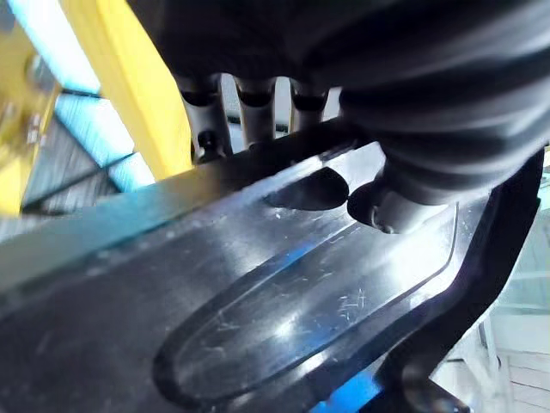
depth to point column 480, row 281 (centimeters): 24.9
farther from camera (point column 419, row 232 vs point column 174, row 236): point column 419, row 232
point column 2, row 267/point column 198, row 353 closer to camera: point column 2, row 267
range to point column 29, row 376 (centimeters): 9.3
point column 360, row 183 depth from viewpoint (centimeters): 11.9
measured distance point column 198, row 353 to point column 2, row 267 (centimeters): 9.2
